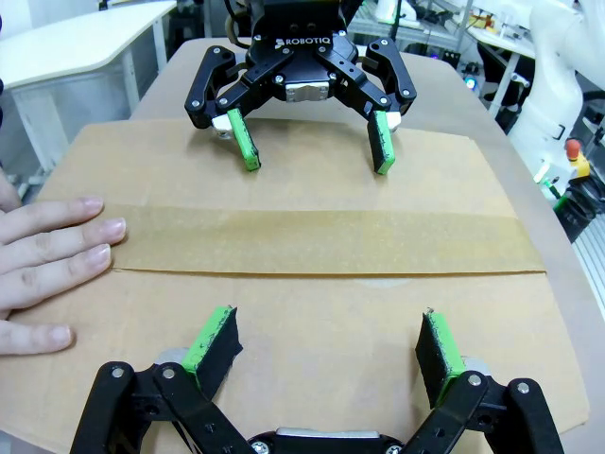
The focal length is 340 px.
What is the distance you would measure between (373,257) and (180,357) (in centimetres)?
11.4

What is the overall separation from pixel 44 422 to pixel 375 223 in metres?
0.20

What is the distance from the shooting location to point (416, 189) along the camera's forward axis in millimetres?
219

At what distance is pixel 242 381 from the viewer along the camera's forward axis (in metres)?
0.14

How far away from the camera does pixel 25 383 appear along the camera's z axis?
11.3 centimetres

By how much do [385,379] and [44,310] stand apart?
175mm

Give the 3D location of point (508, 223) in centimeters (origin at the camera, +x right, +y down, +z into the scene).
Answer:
(13.9, -0.6, 20.5)

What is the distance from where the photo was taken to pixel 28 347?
121mm

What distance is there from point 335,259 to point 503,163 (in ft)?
1.31

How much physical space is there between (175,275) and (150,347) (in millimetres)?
40

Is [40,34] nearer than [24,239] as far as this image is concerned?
No

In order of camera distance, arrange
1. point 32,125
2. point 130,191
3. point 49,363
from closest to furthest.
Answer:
point 49,363
point 130,191
point 32,125

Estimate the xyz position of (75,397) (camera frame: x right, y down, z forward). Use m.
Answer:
(-0.101, 0.073, 0.116)

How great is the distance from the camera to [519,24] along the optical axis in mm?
1204

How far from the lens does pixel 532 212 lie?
1.244ft

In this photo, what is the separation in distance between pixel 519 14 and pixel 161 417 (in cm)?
189.2

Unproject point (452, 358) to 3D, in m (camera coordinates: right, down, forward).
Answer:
(0.050, 0.043, 0.103)

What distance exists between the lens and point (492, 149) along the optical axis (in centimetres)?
46.0

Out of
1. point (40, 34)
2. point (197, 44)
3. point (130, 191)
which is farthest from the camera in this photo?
point (40, 34)

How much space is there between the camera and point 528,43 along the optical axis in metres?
1.26

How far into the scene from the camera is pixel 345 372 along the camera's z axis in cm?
14.2

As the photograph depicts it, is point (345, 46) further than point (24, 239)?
Yes

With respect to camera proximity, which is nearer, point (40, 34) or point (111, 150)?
point (111, 150)
